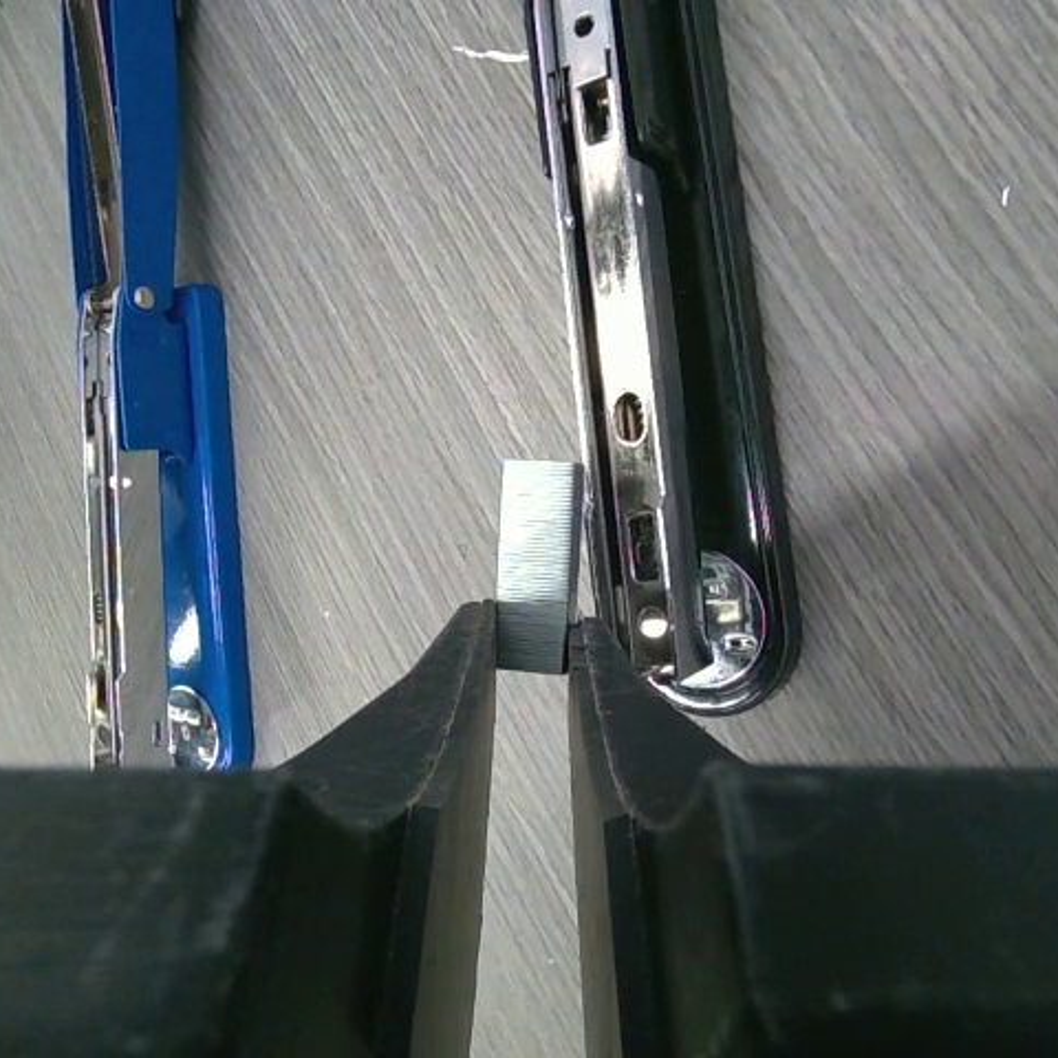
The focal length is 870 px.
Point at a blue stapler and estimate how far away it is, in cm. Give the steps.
Position in the image: (159, 461)
Edge pixels: (83, 388), (228, 380)
Apparent span = sqrt((228 - 83)^2 + (388 - 380)^2) = 145 px
Physical span: about 3.9 cm
Distance from the camera = focal length * physical span / apparent span = 870 * 3.9 / 145 = 23.4 cm
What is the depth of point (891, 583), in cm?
16.0
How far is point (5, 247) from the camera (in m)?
0.304
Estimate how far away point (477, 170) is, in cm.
19.8
